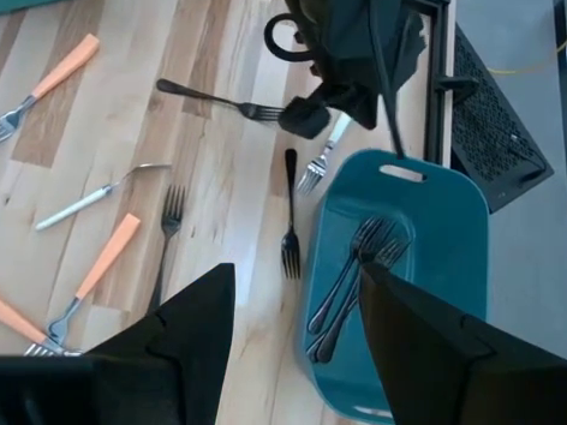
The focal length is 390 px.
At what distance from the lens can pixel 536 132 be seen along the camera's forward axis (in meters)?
1.830

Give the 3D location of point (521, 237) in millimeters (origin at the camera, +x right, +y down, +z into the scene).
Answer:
(981, 102, 1655)

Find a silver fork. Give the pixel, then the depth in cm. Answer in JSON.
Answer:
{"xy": [320, 161], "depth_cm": 54.0}

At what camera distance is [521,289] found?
1.587 m

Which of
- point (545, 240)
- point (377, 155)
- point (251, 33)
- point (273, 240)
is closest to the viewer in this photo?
point (377, 155)

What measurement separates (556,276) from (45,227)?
1866 millimetres

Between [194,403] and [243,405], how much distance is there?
0.419 meters

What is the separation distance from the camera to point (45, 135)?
0.452 metres

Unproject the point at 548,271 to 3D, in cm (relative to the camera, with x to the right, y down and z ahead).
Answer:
(108.1, 24.4, 164.4)

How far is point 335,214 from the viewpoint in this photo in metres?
0.528

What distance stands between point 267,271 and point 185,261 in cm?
10.1

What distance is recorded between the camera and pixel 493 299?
5.050ft

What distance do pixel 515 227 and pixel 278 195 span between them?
1.500 meters

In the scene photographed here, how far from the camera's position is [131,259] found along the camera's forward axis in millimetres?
446

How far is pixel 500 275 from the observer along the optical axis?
5.172ft

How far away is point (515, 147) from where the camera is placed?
3.268ft

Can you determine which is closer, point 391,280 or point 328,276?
point 391,280
